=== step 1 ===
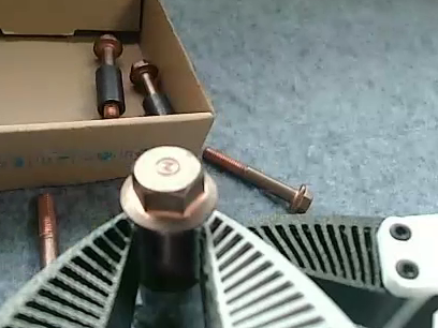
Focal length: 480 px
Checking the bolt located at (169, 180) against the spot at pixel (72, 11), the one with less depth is the bolt located at (169, 180).
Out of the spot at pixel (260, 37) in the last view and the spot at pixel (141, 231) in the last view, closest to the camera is the spot at pixel (141, 231) in the last view.
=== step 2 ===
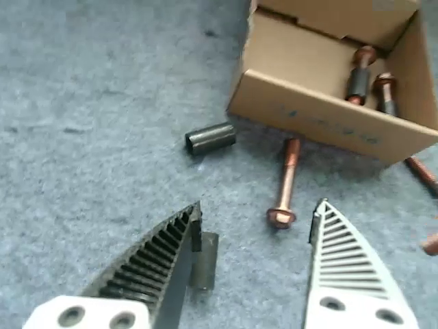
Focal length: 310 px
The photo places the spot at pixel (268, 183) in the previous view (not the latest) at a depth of thirty-one centimetres.
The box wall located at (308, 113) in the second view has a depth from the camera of twenty-two centimetres.
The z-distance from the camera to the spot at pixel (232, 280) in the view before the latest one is ten centimetres.
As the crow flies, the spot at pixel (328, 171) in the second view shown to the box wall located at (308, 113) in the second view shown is five centimetres.
